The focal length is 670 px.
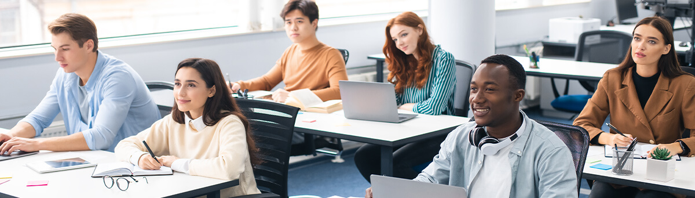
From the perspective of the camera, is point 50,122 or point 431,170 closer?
point 431,170

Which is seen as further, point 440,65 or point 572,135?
point 440,65

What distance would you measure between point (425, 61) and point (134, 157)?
5.56 ft

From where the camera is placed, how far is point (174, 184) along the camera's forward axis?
2.19 m

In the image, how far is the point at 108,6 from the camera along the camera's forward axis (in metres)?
4.21

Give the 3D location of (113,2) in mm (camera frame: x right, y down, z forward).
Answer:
(-1482, -608, 4234)

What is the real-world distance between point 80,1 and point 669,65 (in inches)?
130

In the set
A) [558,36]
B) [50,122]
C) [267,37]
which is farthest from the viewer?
[558,36]

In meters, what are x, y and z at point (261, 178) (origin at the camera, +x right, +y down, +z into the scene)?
(-0.34, 0.32, 2.68)

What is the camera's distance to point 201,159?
2.31 m

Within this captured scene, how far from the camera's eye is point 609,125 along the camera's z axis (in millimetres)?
2652

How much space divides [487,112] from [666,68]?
4.36ft

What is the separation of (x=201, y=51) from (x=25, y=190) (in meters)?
2.41

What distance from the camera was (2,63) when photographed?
370 cm

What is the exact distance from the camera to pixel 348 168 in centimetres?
478

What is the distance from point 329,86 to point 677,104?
207cm

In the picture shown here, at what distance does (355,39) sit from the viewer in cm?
546

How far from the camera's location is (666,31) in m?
2.70

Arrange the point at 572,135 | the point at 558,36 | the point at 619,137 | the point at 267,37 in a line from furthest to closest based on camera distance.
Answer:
the point at 558,36
the point at 267,37
the point at 619,137
the point at 572,135

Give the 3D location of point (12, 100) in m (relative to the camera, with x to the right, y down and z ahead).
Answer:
(-1.88, 0.01, 3.75)

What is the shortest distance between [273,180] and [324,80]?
159 cm

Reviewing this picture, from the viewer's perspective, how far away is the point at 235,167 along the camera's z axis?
88.7 inches

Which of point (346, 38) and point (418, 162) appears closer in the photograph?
point (418, 162)
